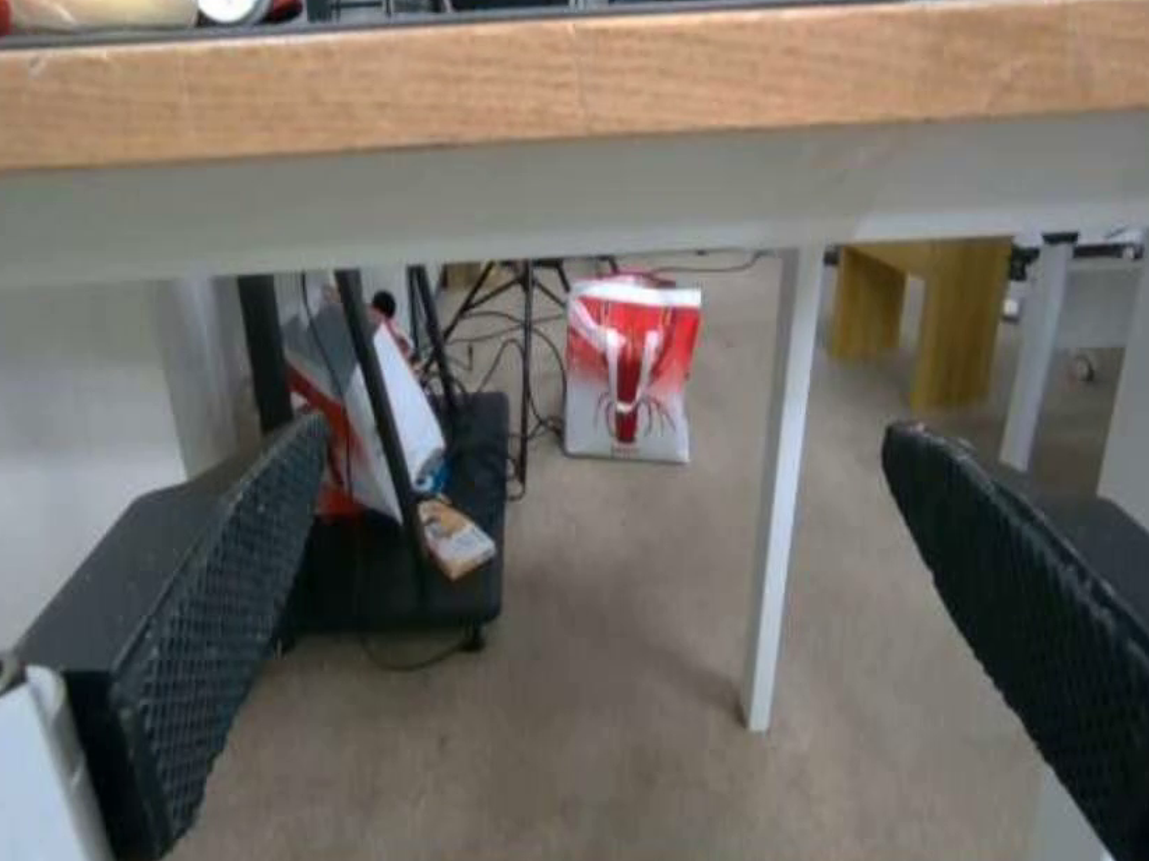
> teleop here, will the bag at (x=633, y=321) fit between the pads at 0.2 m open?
no
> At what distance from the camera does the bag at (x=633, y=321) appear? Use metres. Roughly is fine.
1.5
